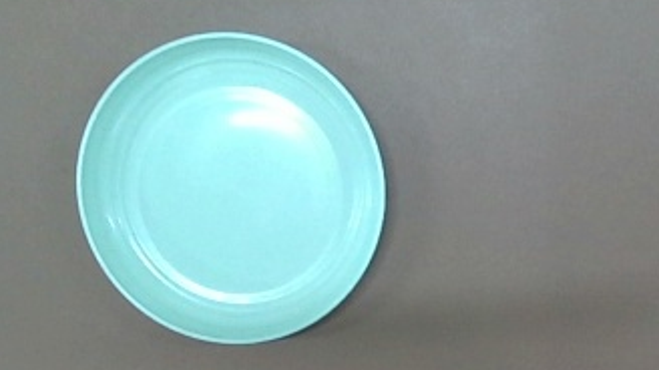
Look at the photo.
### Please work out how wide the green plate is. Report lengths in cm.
Roughly 20.0 centimeters.

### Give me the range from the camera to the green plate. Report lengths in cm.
Roughly 51.5 centimeters.

